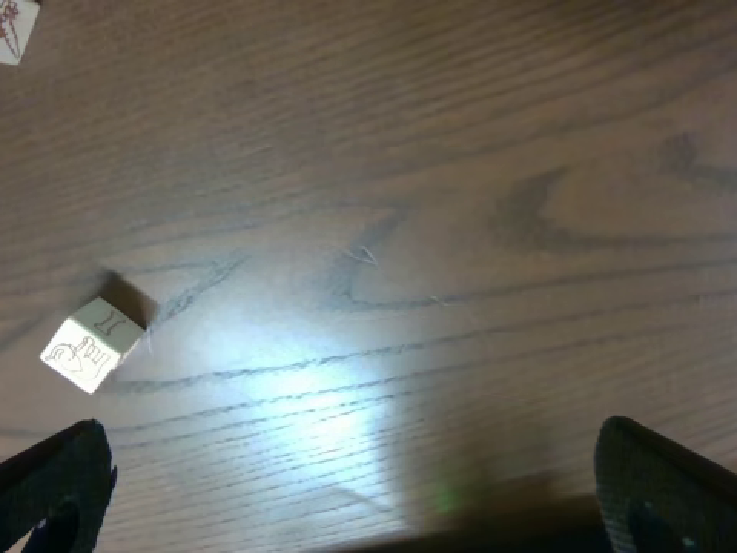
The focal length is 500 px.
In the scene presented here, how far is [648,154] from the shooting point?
0.234 meters

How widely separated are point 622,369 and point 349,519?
0.574 ft

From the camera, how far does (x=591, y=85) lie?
22.6 centimetres

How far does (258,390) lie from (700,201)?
0.785ft

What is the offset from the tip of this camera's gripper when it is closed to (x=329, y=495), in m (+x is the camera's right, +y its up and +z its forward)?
(-0.018, -0.093, 0.194)

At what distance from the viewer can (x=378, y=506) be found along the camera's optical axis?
291mm

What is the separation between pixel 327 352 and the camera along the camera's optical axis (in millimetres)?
263

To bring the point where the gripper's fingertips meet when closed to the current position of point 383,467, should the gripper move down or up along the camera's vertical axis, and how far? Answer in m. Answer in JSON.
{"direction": "down", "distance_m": 0.074}

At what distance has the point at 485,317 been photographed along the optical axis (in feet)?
0.843

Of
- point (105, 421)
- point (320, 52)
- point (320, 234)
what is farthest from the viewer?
point (105, 421)

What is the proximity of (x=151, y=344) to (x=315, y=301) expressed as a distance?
93 millimetres

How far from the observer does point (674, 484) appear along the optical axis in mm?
72

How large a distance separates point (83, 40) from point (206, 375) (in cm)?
17.3

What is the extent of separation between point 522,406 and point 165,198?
0.703ft

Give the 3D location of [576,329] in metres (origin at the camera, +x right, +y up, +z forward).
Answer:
(0.106, -0.027, 0.259)

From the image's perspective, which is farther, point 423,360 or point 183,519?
point 183,519

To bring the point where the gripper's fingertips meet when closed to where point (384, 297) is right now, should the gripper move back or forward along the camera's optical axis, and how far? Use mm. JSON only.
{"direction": "forward", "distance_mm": 159}

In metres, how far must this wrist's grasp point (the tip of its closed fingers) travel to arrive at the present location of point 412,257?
0.161

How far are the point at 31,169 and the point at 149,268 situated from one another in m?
0.073

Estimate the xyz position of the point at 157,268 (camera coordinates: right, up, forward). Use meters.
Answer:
(-0.108, 0.004, 0.249)

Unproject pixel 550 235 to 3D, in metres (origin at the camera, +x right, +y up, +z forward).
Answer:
(0.088, 0.020, 0.245)

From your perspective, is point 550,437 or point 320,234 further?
point 550,437

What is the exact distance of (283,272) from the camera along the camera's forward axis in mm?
250

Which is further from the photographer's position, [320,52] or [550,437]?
[550,437]

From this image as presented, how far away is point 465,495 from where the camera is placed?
28.8 centimetres

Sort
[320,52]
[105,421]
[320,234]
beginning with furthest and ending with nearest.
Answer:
[105,421]
[320,234]
[320,52]

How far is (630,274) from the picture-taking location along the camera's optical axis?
250 millimetres
